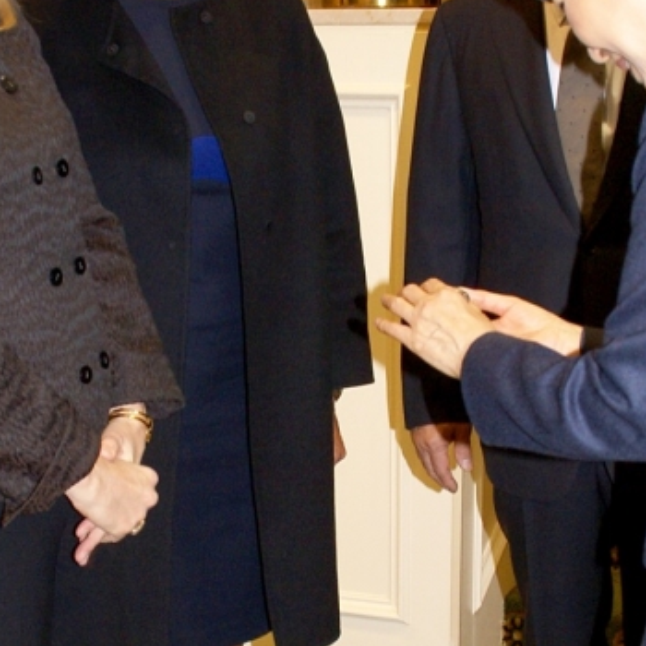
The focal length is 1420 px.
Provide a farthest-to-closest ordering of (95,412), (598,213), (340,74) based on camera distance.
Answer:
(340,74) → (598,213) → (95,412)

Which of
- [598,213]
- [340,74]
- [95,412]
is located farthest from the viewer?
[340,74]

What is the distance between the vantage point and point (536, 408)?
4.16 feet

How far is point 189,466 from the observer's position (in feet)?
7.00

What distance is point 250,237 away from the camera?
2.07 metres

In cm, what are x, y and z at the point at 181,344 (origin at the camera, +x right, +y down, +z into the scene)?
(-20, 3, 205)

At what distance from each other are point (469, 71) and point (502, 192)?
0.65 feet

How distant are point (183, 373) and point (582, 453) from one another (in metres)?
0.92

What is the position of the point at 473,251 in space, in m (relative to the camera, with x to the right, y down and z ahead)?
(0.24, -0.11, 2.24)

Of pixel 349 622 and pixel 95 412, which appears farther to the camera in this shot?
pixel 349 622

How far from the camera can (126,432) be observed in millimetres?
1741

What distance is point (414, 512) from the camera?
3.01 metres

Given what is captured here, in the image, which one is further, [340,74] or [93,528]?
[340,74]

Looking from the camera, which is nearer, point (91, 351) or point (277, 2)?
point (91, 351)

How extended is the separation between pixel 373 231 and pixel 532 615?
3.41 feet

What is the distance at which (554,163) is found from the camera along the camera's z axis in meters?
2.02

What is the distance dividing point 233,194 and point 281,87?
220 mm

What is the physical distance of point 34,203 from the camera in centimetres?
157

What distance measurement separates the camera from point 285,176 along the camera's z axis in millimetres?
2148

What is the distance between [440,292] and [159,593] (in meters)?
0.80

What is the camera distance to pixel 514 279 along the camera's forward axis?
2.09m

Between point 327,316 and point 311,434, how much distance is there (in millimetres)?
191

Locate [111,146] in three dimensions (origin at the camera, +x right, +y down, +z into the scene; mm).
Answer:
(-300, -250, 2022)
